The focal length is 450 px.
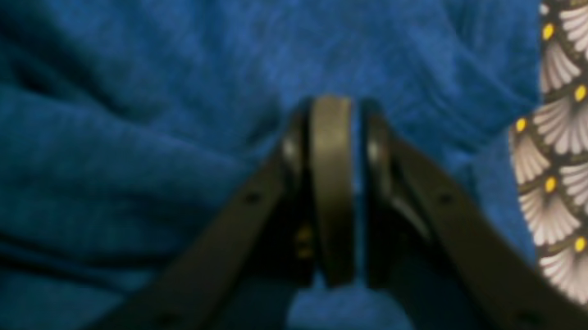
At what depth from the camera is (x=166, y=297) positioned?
64 mm

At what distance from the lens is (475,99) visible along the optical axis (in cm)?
13.9

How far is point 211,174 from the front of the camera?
0.133 meters

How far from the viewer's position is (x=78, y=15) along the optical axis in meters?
0.158

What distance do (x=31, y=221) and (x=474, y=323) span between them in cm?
12.5

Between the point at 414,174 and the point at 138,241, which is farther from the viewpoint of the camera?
the point at 138,241

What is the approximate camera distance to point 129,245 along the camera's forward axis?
0.142 meters

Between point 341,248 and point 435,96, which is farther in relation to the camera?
point 435,96

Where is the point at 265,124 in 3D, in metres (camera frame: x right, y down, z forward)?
(-0.009, -0.013, 0.149)

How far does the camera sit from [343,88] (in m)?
0.155

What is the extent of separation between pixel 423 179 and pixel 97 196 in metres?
0.095

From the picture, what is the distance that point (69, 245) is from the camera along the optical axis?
0.141 m

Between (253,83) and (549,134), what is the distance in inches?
4.69

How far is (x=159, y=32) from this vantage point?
15.7 centimetres

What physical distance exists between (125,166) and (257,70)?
0.050 meters

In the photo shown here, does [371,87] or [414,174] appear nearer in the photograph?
[414,174]

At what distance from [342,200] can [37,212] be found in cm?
9.3

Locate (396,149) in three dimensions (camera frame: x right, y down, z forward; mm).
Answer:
(22, -3, 94)

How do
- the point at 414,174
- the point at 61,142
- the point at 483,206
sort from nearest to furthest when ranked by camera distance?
the point at 414,174, the point at 61,142, the point at 483,206

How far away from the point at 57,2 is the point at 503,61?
14.9 centimetres

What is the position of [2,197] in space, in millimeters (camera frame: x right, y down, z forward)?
(-80, 9, 136)

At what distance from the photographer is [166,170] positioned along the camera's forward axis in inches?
5.23

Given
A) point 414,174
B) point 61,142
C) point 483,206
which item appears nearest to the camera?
point 414,174
